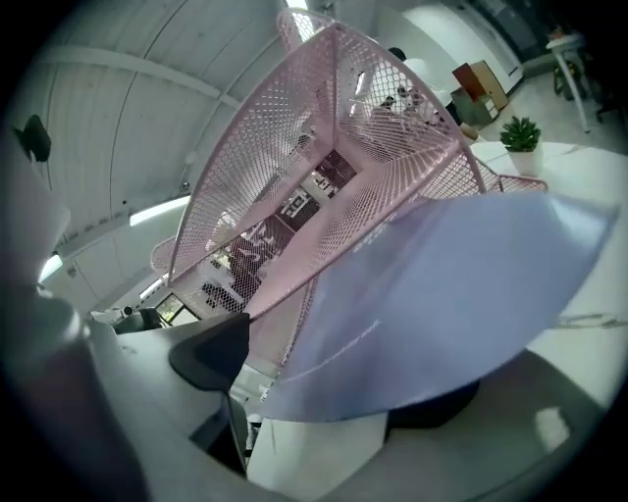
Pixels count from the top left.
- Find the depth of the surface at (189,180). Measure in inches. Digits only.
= 84.2
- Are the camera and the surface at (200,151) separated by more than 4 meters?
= Nope.
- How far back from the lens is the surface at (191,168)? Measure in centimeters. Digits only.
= 194.9
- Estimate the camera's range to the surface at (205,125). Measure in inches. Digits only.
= 59.4
